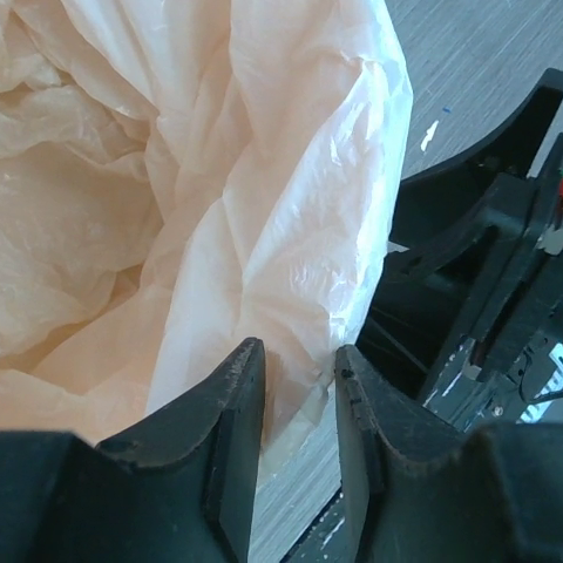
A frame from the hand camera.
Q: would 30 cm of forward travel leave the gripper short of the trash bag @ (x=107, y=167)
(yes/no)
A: no
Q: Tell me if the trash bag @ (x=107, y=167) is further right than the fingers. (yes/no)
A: no
